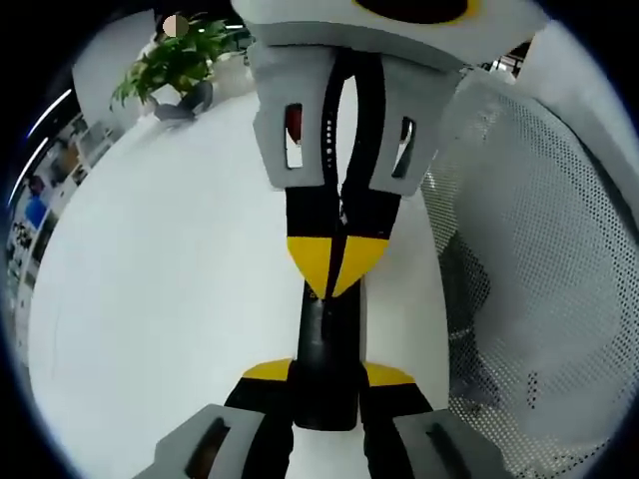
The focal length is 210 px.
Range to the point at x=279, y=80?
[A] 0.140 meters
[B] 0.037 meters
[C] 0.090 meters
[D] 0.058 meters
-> [D]
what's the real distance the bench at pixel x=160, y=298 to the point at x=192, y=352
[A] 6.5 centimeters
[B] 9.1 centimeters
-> [A]
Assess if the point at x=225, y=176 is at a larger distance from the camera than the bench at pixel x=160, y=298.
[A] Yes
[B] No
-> [A]
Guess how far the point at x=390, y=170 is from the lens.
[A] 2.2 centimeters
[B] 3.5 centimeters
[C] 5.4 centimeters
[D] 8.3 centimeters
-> [D]
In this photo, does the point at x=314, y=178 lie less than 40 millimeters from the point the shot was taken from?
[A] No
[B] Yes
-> [A]
